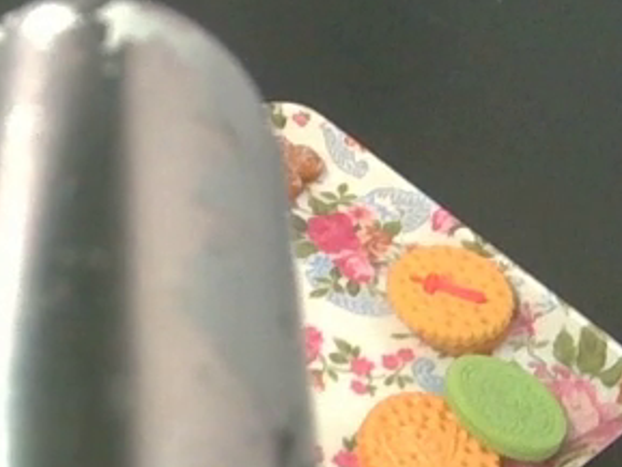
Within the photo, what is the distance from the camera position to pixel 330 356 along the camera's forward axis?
0.387 metres

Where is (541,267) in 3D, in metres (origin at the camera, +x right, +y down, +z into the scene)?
(0.094, 0.014, 0.437)

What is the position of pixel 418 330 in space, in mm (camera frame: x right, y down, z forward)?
(39, 37, 386)

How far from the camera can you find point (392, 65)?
526 millimetres

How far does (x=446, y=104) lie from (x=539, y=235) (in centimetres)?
9.4

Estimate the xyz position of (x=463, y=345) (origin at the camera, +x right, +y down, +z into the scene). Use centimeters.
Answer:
(5.5, 4.2, 38.7)

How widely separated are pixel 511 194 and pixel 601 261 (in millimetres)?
49

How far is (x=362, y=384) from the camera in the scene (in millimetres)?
379

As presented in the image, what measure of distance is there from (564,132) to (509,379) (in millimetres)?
169

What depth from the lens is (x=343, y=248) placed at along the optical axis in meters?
0.427

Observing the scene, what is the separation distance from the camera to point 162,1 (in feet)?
1.815

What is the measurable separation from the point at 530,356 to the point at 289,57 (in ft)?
0.696

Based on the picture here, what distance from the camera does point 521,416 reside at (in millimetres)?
363

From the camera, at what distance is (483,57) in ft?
1.769

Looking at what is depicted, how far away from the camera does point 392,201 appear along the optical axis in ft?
1.460

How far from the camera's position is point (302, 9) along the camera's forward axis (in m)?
0.557

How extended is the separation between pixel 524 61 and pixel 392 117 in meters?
0.089
